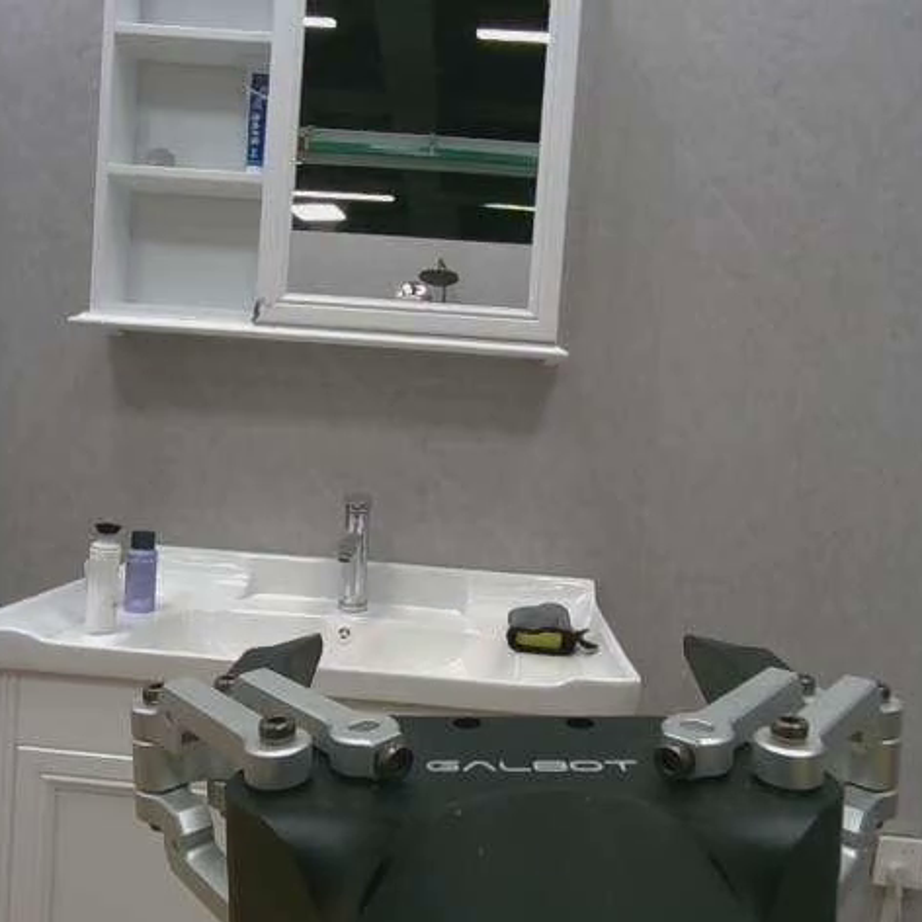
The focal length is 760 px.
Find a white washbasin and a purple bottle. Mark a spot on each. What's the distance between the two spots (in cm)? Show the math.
White washbasin: at (426, 645), depth ≈ 118.4 cm
Purple bottle: at (139, 561), depth ≈ 111.7 cm
Offset in the image plane ≈ 44.3 cm
Depth offset = 118.4 - 111.7 = 6.7 cm
Total distance = √(offset in the image plane² + depth offset²) = √(44.3² + 6.7²) = 44.8 cm
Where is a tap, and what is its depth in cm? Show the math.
Pixel: (352, 547)
Edges: (351, 612), (355, 495)
Apparent size = √((355 - 351)² + (612 - 495)²) = 117 px
True size ≈ 19.4 cm
Distance from the camera = focal length × true size / apparent size = 760 × 19.4 / 117 = 126.0 cm
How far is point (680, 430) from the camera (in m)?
1.29
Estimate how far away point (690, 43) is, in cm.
124.6
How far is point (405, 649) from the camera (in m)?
1.19
